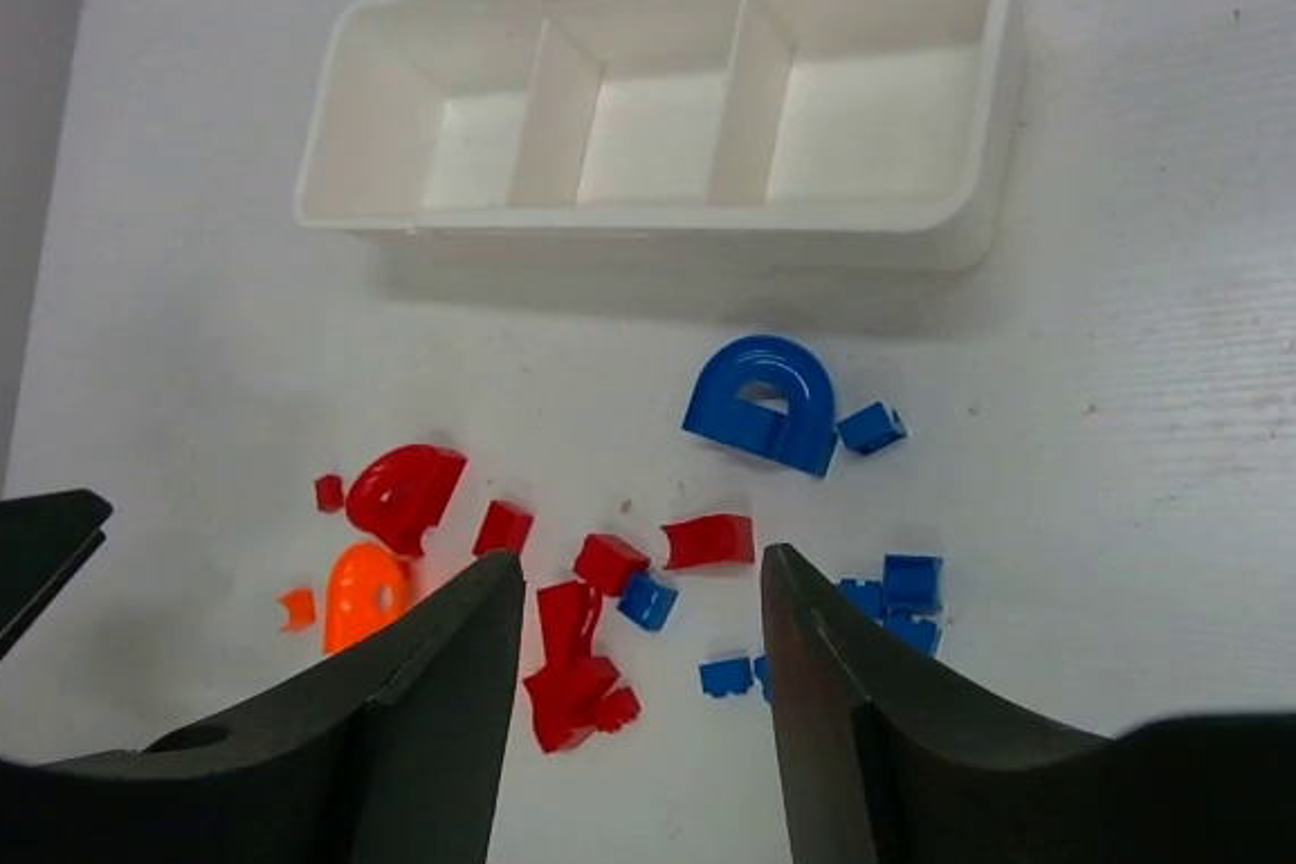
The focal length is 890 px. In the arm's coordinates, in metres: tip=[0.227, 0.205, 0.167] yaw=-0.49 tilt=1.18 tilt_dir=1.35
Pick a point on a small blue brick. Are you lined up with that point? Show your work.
Small blue brick: pixel (874, 427)
Spot straight below the gripper: (909, 603)
Offset right in the picture ≈ -0.004 m
Offset up in the picture ≈ 0.052 m
Picture right, in the arm's axes = (cos(yaw), sin(yaw)) = (cos(-0.49), sin(-0.49)) = (0.882, -0.471)
Picture up, in the arm's axes = (-sin(yaw), cos(yaw)) = (0.471, 0.882)
Move = offset right * picture right + offset up * picture up = -0.004 * (0.882, -0.471) + 0.052 * (0.471, 0.882) = (0.021, 0.048) m
Goal = tip + move = (0.227, 0.205) + (0.021, 0.048) = (0.248, 0.253) m
Distance to move = sqrt(0.021^2 + 0.048^2) = 0.052 m
Lined up (within 0.02 m)? 0.052 >= 0.02, so no
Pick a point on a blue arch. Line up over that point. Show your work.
Blue arch: pixel (798, 438)
Spot straight below the gripper: (909, 603)
Offset right in the picture ≈ -0.031 m
Offset up in the picture ≈ 0.054 m
Picture right, in the arm's axes = (cos(yaw), sin(yaw)) = (cos(-0.49), sin(-0.49)) = (0.882, -0.471)
Picture up, in the arm's axes = (-sin(yaw), cos(yaw)) = (0.471, 0.882)
Move = offset right * picture right + offset up * picture up = -0.031 * (0.882, -0.471) + 0.054 * (0.471, 0.882) = (-0.002, 0.062) m
Goal = tip + move = (0.227, 0.205) + (-0.002, 0.062) = (0.225, 0.267) m
Distance to move = sqrt((-0.002)^2 + 0.062^2) = 0.062 m
Lined up to begin with (within 0.02 m)? 0.062 >= 0.02, so no
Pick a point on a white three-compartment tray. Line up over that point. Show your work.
White three-compartment tray: pixel (780, 86)
Spot straight below the gripper: (909, 603)
Offset right in the picture ≈ -0.029 m
Offset up in the picture ≈ 0.178 m
Picture right, in the arm's axes = (cos(yaw), sin(yaw)) = (cos(-0.49), sin(-0.49)) = (0.882, -0.471)
Picture up, in the arm's axes = (-sin(yaw), cos(yaw)) = (0.471, 0.882)
Move = offset right * picture right + offset up * picture up = -0.029 * (0.882, -0.471) + 0.178 * (0.471, 0.882) = (0.058, 0.171) m
Goal = tip + move = (0.227, 0.205) + (0.058, 0.171) = (0.285, 0.376) m
Distance to move = sqrt(0.058^2 + 0.171^2) = 0.181 m
Lined up to begin with (within 0.02 m)? 0.181 >= 0.02, so no
